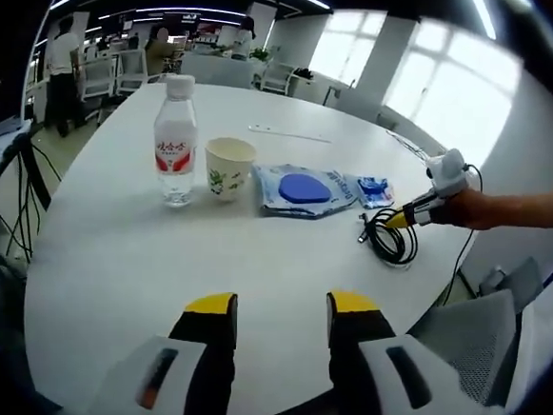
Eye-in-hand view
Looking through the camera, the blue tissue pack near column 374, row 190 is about 442 millimetres away.
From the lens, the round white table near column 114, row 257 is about 179 millimetres away.
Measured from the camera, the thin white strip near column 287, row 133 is 588 millimetres away.
